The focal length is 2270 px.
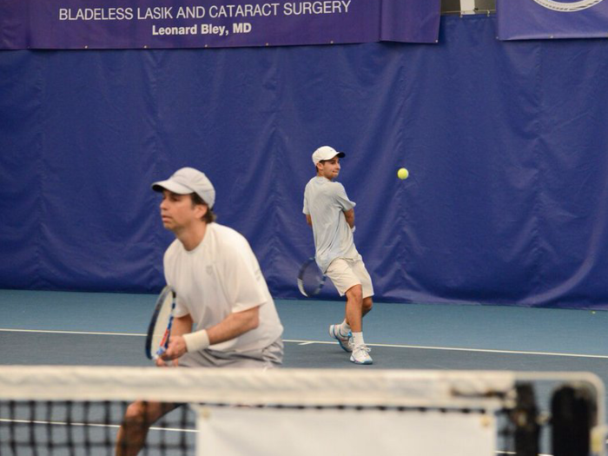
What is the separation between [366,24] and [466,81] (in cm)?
132

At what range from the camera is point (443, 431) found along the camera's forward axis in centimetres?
503

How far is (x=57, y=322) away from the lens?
71.6 ft

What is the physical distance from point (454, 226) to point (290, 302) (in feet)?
6.77

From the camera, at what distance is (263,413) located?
5191mm

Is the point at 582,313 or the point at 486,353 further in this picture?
the point at 582,313

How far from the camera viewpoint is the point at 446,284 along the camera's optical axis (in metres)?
24.4

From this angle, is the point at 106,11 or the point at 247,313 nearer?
the point at 247,313

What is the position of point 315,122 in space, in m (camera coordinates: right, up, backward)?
(0.13, 1.15, -24.89)

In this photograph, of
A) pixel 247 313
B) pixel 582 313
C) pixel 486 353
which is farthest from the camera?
pixel 582 313

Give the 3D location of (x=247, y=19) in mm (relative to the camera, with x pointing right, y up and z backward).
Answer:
(-623, 2319, -25266)

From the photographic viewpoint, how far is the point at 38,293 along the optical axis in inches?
1056

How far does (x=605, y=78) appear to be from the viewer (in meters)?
22.9

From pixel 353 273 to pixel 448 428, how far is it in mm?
12649

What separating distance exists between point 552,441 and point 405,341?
1422cm

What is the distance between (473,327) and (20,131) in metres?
7.91

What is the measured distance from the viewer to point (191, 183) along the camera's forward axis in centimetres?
901

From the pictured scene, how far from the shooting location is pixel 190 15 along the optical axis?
84.4ft

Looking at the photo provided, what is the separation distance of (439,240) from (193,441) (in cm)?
1260

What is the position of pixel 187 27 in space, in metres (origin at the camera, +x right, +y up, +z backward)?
(-1.32, 2.27, -25.72)

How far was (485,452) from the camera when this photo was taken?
4980mm

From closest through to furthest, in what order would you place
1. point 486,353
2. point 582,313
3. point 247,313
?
point 247,313, point 486,353, point 582,313

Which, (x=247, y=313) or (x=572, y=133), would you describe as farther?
(x=572, y=133)
